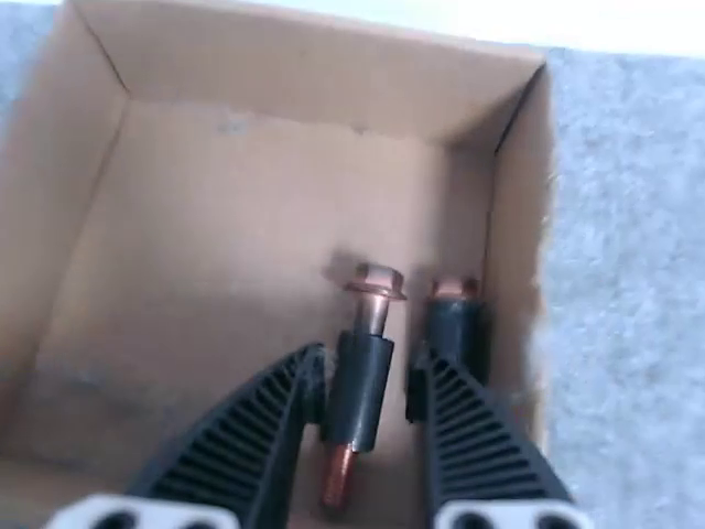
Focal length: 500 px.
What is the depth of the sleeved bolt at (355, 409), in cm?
15.7
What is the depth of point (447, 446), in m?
0.092
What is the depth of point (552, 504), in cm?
7.4
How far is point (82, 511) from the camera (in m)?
0.068
